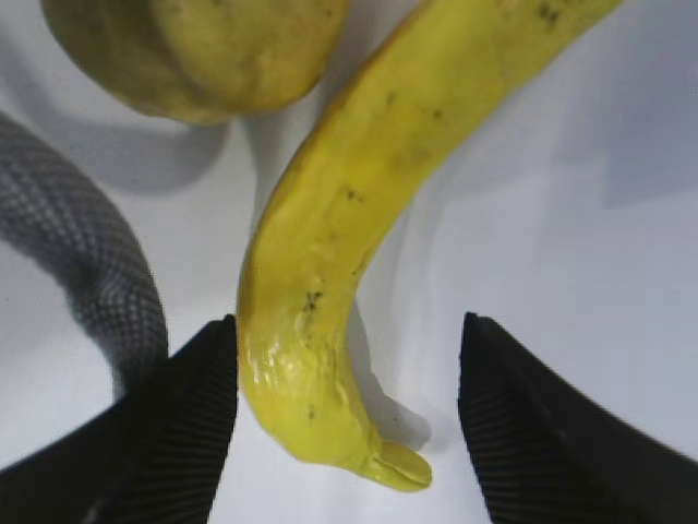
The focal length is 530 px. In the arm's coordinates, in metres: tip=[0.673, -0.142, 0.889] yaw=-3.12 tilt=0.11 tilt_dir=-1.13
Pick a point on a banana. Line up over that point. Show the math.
Banana: at (328, 296)
Spot straight below the gripper: (349, 293)
Gap right in the image ≈ -0.006 m
Gap up in the image ≈ 0.000 m
Image right, in the arm's axes = (cos(yaw), sin(yaw)) = (cos(-3.12), sin(-3.12)) = (-1.000, -0.022)
Image up, in the arm's axes = (-sin(yaw), cos(yaw)) = (0.022, -1.000)
Move = gap right × image right + gap up × image up = -0.006 × (-1.000, -0.022) + 0.000 × (0.022, -1.000) = (0.006, 0.000) m
Target = tip + move = (0.673, -0.142) + (0.006, 0.000) = (0.679, -0.142) m
Distance to move = √(0.006² + 0.000²) = 0.006 m
Already lined up (within 0.02 m)? 0.006 < 0.02, so yes
